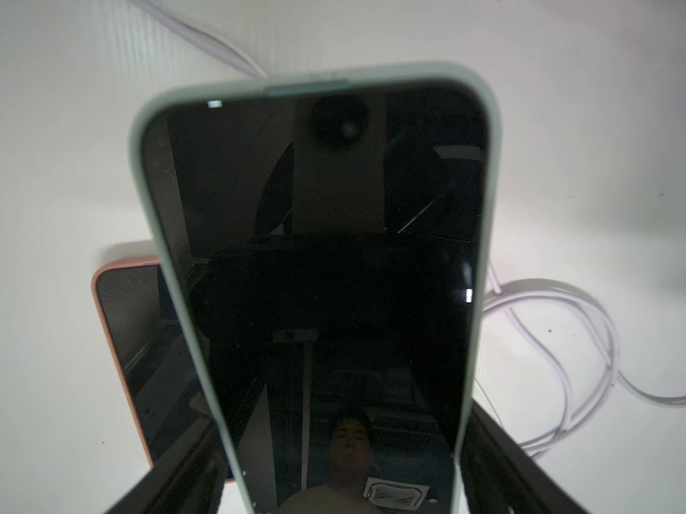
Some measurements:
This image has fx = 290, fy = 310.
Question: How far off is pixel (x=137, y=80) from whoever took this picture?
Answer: The camera is 13.4 cm from pixel (x=137, y=80).

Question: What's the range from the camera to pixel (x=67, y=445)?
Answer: Estimated at 18.8 cm.

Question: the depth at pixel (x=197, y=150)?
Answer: Maybe 6.2 cm.

